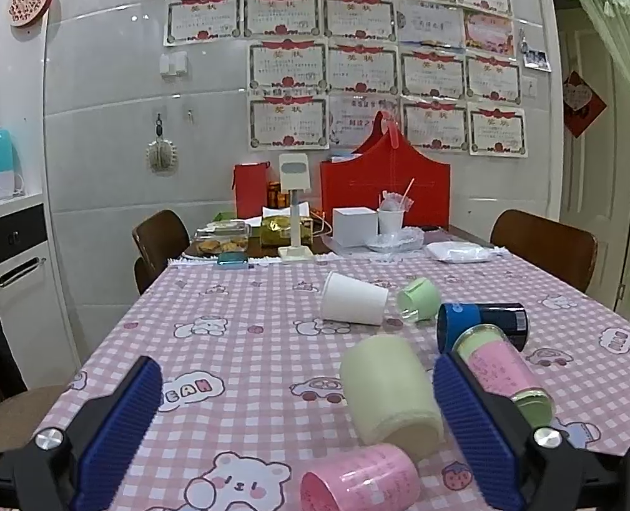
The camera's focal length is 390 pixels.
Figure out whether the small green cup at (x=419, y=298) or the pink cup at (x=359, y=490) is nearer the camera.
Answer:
Pretty sure it's the pink cup.
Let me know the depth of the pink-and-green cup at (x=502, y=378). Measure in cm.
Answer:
Estimated at 29.4cm.
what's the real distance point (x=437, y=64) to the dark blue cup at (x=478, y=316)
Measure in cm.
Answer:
It comes to 118.8cm.
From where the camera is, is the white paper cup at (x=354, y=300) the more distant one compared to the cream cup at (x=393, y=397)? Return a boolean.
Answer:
true
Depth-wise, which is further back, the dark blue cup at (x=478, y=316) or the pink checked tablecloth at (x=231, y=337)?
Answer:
The pink checked tablecloth is more distant.
